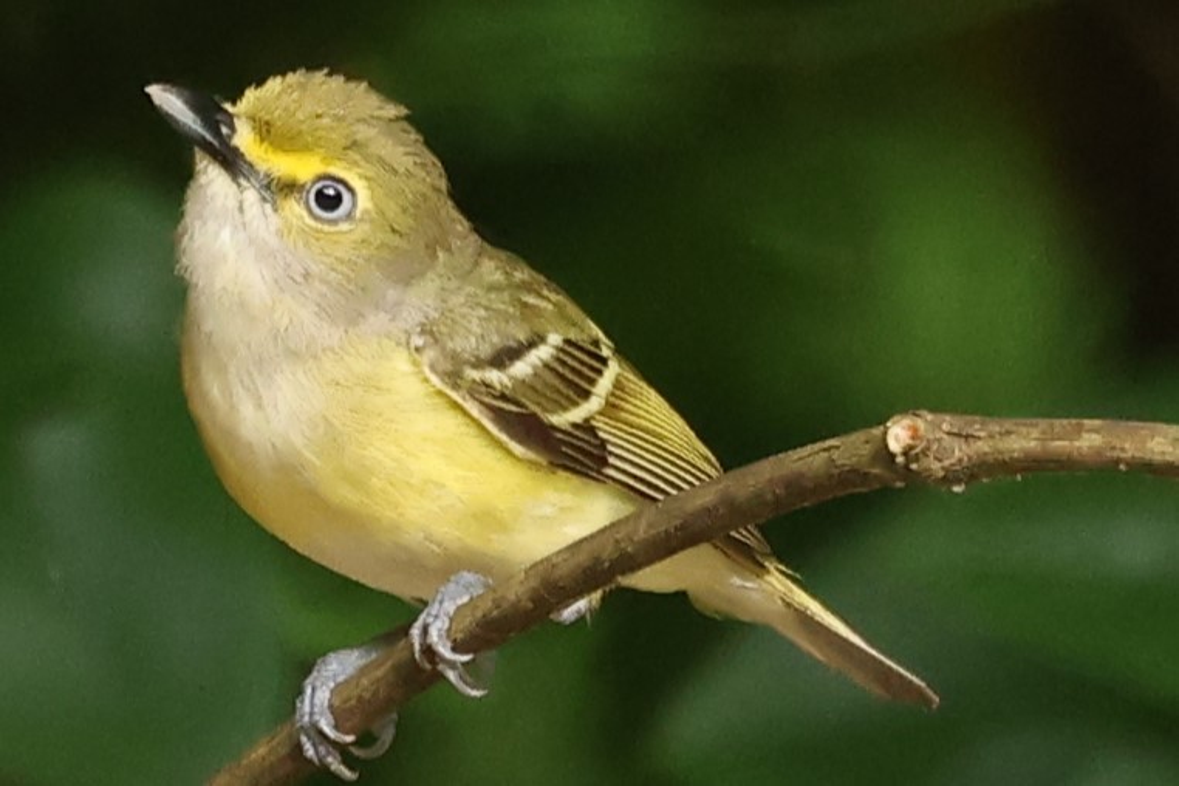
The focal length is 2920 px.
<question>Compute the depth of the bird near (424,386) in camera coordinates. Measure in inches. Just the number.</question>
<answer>12.5</answer>
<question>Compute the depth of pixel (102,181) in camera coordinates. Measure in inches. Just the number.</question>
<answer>15.9</answer>
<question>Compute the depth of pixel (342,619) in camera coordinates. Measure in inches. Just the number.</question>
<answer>16.5</answer>
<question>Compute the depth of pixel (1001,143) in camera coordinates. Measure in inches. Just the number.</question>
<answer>17.5</answer>
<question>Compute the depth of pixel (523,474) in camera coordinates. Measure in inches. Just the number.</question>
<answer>12.6</answer>
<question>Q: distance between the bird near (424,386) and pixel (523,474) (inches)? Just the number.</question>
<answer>0.6</answer>
